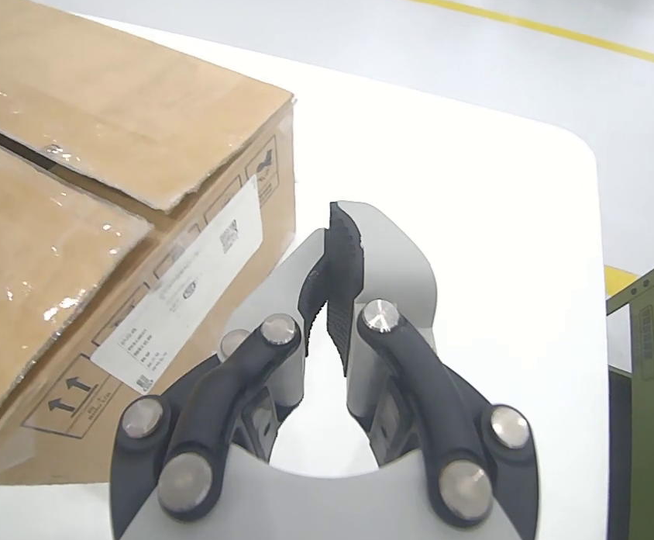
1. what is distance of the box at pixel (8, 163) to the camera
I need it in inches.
about 7.3 in
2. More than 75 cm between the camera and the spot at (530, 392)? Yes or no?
no
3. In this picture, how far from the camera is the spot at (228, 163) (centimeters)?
about 19.7 cm
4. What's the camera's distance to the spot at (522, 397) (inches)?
about 11.8 in
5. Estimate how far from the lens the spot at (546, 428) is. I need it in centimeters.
about 28.9 cm
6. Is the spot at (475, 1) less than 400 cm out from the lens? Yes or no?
yes
